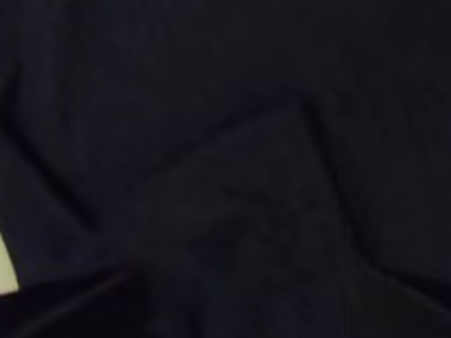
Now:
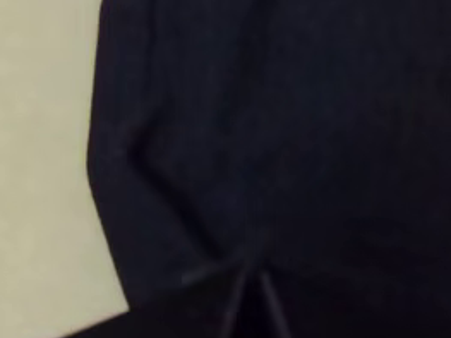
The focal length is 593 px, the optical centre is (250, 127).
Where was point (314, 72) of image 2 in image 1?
[135, 23]
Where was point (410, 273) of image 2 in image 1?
[245, 194]
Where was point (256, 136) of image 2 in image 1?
[92, 89]
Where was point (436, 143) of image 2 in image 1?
[251, 71]
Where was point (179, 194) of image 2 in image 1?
[37, 153]
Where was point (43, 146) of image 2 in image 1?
out of view
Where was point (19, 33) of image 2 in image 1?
out of view
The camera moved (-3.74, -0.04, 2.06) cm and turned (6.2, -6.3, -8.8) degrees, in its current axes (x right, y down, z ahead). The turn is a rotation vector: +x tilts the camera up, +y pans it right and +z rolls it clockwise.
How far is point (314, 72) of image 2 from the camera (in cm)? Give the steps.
In image 1: (135, 23)
Lens distortion: small
With the camera's turn undone = (135, 23) rotated by (-6.2, 6.3, 8.8) degrees = (214, 78)
Parallax in x = 214 - 314 = -100 px
Pixels from centre = 214 - 250 = -36 px
Depth = (focal length · move right - pixels from centre · move ahead) / parallax = (593 · (-3.74) - (-36) · 2.06) / (-100) = (-2217.82 - (-74.16)) / (-100) = -2143.66 / (-100) = 21.4 cm
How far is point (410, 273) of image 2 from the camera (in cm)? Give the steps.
In image 1: (245, 194)
Lens distortion: too large to triangulate
Estimated depth ≈ 18.8 cm
